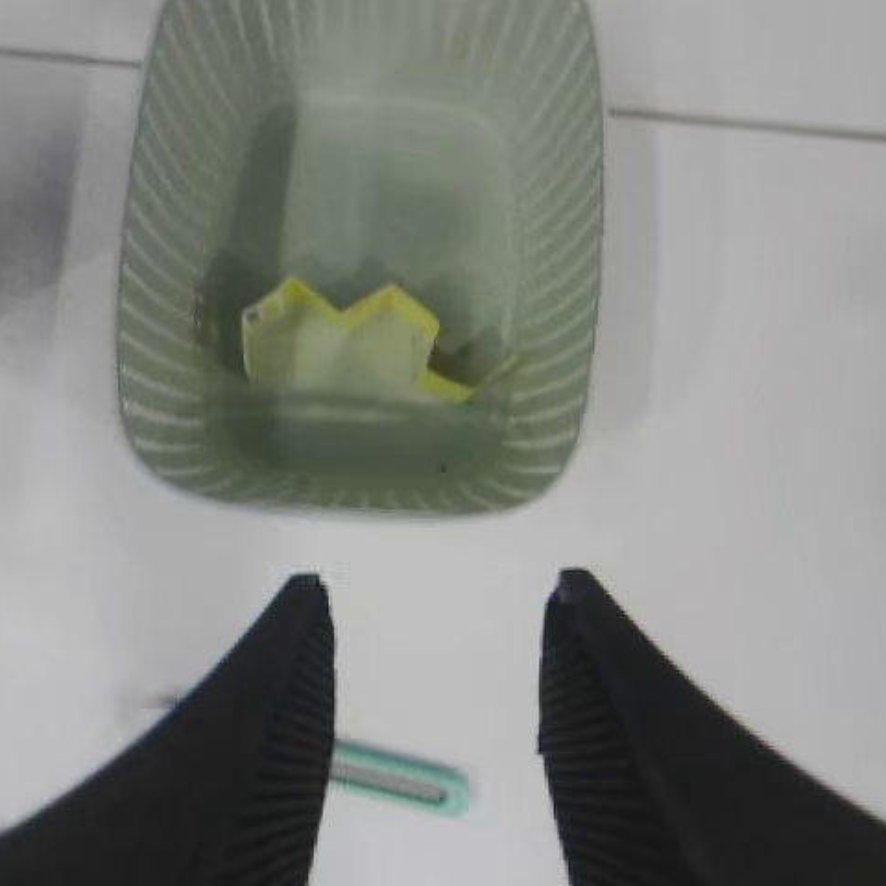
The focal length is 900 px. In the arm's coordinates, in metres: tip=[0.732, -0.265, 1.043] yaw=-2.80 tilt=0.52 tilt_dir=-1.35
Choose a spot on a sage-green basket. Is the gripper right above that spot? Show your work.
Sage-green basket: at (347, 146)
Spot straight below the gripper: (380, 528)
Gap right in the picture ≈ -0.013 m
Gap up in the picture ≈ 0.164 m
Picture right, in the arm's axes = (cos(yaw), sin(yaw)) = (cos(-2.80), sin(-2.80)) = (-0.942, -0.335)
Picture up, in the arm's axes = (-sin(yaw), cos(yaw)) = (0.335, -0.942)
Move = gap right · picture right + gap up · picture up = -0.013 · (-0.942, -0.335) + 0.164 · (0.335, -0.942) = (0.067, -0.150) m
Goal = tip + move = (0.732, -0.265) + (0.067, -0.150) = (0.799, -0.415) m
Distance to move = √(0.067² + (-0.150)²) = 0.164 m
Lined up (within 0.02 m)? 0.164 ≥ 0.02, so no
